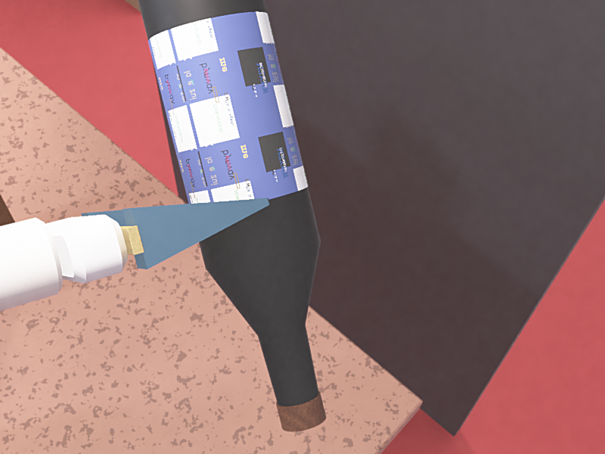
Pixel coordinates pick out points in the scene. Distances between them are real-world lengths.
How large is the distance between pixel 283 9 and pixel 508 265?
17.42 inches

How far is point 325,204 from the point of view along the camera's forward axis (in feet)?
4.423

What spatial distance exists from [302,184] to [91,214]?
13.4cm

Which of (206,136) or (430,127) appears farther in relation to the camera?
(430,127)

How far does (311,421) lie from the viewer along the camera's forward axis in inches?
20.96

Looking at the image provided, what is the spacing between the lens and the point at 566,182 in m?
0.901

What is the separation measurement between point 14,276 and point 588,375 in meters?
1.477

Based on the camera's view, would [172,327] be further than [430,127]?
No

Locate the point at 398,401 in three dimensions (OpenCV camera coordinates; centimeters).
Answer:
(9.6, 17.4, 82.8)

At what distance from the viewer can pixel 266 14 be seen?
51.0 centimetres

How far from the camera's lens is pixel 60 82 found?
6.712 ft

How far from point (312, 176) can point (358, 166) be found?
0.453ft

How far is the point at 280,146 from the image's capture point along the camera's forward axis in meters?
0.500

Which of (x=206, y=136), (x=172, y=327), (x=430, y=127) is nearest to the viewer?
(x=206, y=136)

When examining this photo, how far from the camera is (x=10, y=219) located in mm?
836

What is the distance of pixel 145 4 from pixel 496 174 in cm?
58.5

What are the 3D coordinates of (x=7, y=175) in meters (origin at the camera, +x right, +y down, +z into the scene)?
(-0.340, -0.060, 0.954)

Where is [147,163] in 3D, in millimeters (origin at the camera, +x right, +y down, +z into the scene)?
(-360, -149, 1930)

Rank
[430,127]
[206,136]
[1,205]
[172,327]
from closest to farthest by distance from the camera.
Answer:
[206,136]
[1,205]
[172,327]
[430,127]

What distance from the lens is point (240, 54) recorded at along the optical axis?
0.486 meters

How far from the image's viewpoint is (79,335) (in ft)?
2.807

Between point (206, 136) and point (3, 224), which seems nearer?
point (206, 136)

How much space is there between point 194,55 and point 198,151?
0.056 meters
